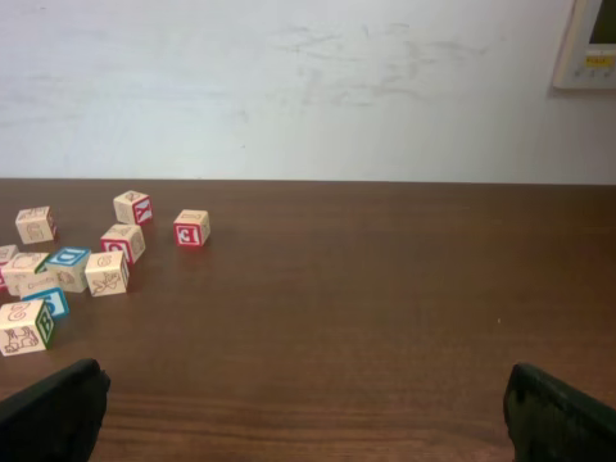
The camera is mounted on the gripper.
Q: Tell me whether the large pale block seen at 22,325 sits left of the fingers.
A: Yes
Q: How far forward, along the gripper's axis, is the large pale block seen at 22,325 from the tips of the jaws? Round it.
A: 0.18 m
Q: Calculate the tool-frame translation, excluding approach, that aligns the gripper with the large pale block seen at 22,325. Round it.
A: 0.21 m to the left, 0.12 m down
